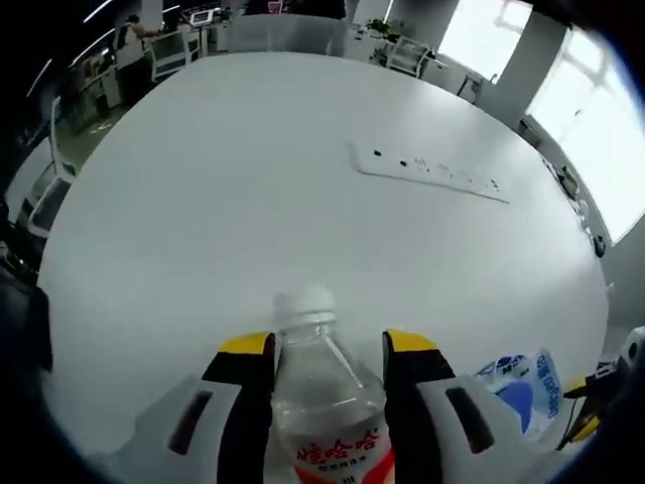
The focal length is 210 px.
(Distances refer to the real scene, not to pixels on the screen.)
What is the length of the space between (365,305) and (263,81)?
1.336 feet

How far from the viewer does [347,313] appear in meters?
0.14

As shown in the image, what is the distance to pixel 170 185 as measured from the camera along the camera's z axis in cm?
16.1

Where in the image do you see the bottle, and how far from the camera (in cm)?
[328, 403], 9.7 cm

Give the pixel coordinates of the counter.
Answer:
[252,202]

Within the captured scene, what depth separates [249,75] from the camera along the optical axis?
322 millimetres

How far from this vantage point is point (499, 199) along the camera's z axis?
0.830ft

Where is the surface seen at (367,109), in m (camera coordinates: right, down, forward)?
(0.063, -0.209, 0.293)

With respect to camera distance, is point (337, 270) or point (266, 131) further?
point (266, 131)

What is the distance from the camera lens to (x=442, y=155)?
26.7 centimetres

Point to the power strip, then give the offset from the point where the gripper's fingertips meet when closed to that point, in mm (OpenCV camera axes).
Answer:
(428,171), offset (127, -135, 111)

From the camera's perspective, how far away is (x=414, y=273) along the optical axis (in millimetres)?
160

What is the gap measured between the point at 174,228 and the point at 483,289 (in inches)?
11.20

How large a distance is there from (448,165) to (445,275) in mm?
178

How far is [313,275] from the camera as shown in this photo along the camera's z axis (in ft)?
0.48

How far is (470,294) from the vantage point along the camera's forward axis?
6.26 inches

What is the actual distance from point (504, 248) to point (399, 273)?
171 mm

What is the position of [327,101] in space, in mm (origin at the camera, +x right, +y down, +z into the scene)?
(-2, -217, 285)

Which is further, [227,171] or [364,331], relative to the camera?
[227,171]

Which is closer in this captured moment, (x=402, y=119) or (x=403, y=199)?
(x=403, y=199)
